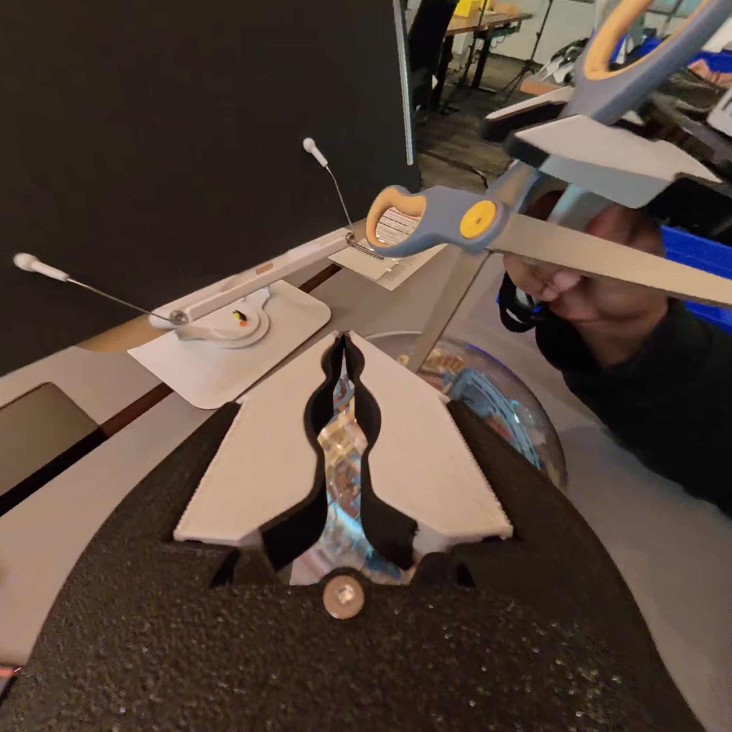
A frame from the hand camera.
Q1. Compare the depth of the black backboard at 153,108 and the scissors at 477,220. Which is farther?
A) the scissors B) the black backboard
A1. B)

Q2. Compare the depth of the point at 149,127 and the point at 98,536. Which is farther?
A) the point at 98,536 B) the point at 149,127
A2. B)

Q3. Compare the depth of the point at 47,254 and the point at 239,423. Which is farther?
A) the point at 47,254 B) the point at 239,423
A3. A)

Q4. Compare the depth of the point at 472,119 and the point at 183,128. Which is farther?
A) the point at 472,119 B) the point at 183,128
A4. A)

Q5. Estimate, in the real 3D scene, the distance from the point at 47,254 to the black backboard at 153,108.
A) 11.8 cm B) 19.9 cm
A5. A)

